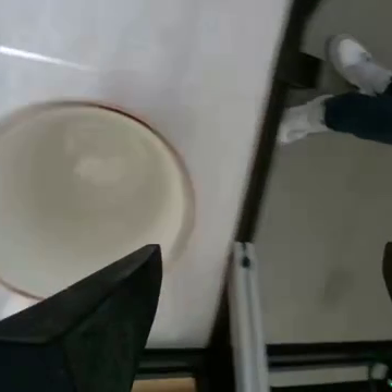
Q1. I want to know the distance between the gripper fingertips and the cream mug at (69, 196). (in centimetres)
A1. 9.0 cm from the fingertips.

